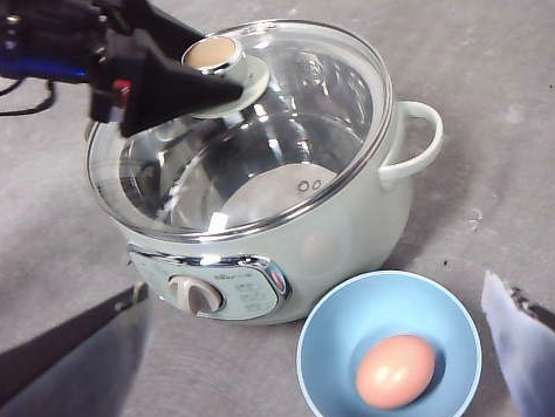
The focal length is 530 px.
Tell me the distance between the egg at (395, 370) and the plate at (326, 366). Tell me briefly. 5.2 centimetres or so.
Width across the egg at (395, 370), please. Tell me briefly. About 5.8 centimetres across.
